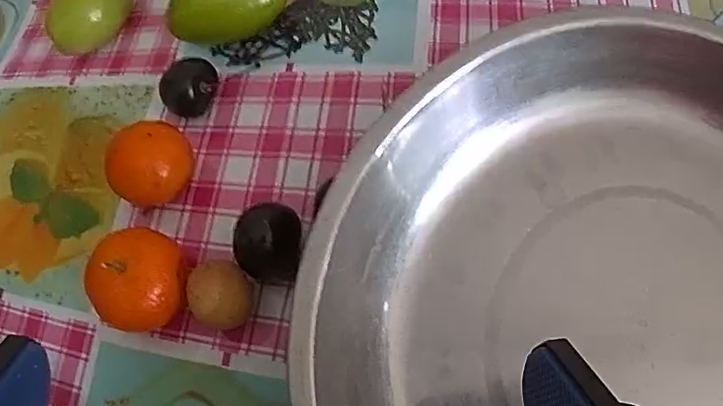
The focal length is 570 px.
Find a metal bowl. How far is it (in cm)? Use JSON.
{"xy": [635, 186], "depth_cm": 18.7}
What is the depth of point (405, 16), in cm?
25.0
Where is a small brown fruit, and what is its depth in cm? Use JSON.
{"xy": [222, 295], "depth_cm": 19.5}
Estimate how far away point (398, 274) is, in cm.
19.6
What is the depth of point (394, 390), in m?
0.18
